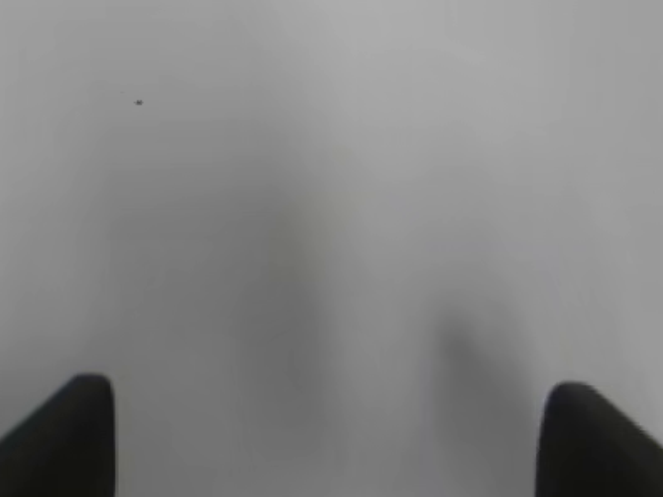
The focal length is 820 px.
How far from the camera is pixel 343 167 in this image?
0.620ft

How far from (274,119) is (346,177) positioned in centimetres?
2.3

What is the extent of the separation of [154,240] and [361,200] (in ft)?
0.16

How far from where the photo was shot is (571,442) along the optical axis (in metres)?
0.11

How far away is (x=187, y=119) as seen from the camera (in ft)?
0.64

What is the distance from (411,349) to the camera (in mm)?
177

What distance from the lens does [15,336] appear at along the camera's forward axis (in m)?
0.18

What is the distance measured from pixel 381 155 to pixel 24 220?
83mm

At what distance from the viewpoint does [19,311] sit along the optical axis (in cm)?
18.2

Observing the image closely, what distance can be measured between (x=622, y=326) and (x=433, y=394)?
43 mm

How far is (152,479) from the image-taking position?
0.562 ft

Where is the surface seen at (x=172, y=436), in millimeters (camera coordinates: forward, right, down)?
(174, -33, 39)

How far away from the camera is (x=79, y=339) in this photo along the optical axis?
0.590ft

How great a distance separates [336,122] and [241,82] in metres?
0.03

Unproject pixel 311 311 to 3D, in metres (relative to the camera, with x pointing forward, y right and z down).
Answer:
(0.180, -0.004, 0.014)

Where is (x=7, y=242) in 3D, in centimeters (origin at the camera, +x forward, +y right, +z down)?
(18.7, -7.4, -0.1)

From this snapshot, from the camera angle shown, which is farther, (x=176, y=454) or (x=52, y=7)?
(x=52, y=7)

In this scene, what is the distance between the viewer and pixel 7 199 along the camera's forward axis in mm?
189

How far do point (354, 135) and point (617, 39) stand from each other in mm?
67
